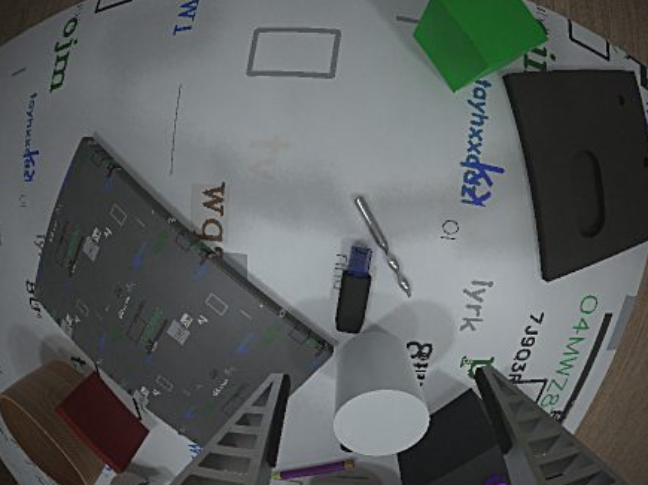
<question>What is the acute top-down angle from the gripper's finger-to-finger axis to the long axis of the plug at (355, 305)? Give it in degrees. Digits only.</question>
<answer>80</answer>
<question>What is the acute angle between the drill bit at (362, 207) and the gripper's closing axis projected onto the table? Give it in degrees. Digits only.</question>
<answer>62</answer>
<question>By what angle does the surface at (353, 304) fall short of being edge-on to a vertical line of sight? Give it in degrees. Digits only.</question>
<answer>89</answer>
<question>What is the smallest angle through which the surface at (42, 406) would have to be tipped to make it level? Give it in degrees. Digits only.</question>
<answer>88</answer>
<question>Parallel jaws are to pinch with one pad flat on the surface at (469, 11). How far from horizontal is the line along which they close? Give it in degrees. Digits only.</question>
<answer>90</answer>
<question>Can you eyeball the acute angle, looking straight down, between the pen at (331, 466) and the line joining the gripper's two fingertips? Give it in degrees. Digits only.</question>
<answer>18</answer>
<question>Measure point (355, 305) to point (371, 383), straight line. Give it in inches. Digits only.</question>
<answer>2</answer>
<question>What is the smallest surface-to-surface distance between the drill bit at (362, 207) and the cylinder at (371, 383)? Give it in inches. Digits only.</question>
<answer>1</answer>
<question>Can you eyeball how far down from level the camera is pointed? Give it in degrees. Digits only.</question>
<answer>77</answer>
